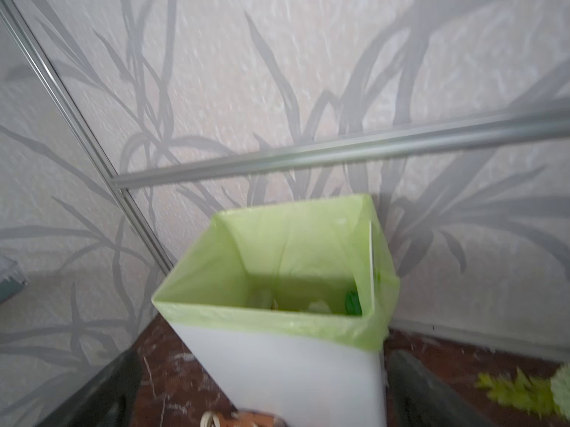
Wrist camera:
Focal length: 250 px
I'd like the distance from the camera to the bin @ (x=281, y=364). [inches] Answer in a sentence. The image puts the bin @ (x=281, y=364) at a depth of 12.3 inches.
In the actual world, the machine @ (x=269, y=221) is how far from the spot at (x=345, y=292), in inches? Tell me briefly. I can't spot any machine.
Estimate depth: the spot at (x=397, y=244). [inches] Answer in a sentence. Measured from the camera, the spot at (x=397, y=244) is 19.5 inches away.
